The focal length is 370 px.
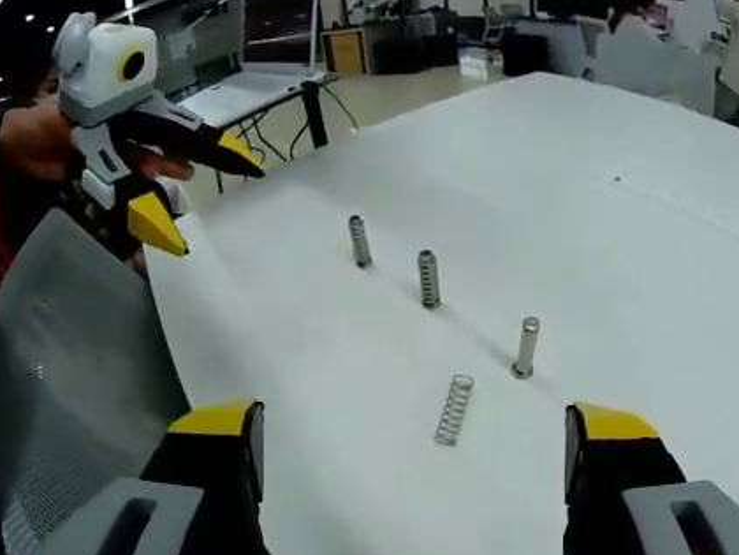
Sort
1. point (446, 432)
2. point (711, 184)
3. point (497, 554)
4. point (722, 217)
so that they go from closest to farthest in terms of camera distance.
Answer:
1. point (497, 554)
2. point (446, 432)
3. point (722, 217)
4. point (711, 184)

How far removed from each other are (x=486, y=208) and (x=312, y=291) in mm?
233

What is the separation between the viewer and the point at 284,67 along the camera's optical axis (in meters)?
0.593

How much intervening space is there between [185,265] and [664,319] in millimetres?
555

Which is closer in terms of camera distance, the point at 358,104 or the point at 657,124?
the point at 657,124

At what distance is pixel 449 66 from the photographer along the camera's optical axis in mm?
4607

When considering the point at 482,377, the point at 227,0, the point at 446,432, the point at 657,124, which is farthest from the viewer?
the point at 227,0

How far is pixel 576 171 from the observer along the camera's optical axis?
1.554ft

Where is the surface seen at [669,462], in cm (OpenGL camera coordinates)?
(6.2, -4.2, -5.3)

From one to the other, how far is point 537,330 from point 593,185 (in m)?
0.333

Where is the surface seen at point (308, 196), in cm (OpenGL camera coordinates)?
(-9.1, 11.9, -54.0)

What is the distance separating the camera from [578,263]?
0.338m

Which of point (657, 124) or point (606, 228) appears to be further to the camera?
point (657, 124)

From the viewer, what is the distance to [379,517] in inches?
8.08

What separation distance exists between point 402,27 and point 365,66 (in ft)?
2.550

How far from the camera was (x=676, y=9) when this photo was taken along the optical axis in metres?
1.779

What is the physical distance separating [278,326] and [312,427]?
0.115 m

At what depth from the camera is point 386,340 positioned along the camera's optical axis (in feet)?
1.037

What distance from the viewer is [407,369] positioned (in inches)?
11.46

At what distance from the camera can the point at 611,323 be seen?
0.904 ft

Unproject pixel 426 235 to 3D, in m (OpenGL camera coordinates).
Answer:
(0.065, 0.048, -0.419)

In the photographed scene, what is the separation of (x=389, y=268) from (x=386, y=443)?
0.189 meters

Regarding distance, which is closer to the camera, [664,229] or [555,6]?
[664,229]
